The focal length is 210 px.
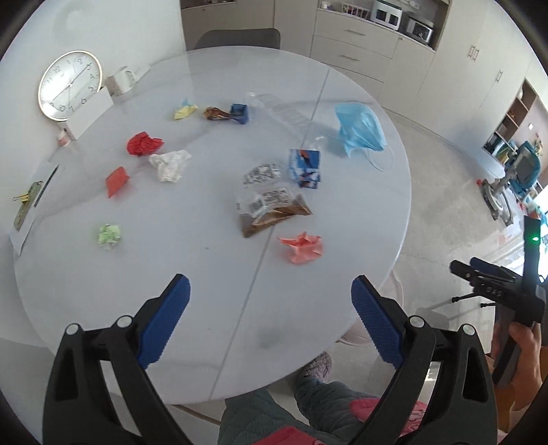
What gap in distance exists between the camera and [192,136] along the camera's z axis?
397 millimetres

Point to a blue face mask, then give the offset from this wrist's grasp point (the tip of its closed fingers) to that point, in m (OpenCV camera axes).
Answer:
[360,130], offset (0.165, -0.203, 0.202)

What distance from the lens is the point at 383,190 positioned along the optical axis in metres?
0.349

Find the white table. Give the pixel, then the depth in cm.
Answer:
(212, 318), 24.3 cm

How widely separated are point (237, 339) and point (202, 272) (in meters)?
0.100

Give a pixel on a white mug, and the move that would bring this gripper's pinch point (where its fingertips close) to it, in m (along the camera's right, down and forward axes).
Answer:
(120, 79), offset (-0.538, -0.553, 0.351)

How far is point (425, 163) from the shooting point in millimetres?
1518

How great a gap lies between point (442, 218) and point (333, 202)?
155.6 centimetres

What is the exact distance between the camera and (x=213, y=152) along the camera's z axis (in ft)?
1.227

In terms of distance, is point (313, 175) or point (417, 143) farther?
point (417, 143)

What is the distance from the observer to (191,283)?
0.863 feet

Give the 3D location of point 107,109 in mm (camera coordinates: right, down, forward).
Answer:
(-562, -396, 489)

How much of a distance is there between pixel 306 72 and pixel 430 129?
7.159 feet

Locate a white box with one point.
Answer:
(90, 113)

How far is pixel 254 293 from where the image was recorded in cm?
26.2

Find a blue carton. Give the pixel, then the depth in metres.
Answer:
[306, 168], 0.328 metres

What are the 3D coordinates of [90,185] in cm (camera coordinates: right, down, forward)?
(-39.1, -8.3, 33.4)

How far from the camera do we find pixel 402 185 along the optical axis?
361 mm

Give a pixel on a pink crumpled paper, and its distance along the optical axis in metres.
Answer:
(303, 247), 0.275 metres

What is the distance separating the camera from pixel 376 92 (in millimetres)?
1696

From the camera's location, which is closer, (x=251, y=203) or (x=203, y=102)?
(x=251, y=203)

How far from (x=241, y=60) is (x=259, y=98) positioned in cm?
36.8
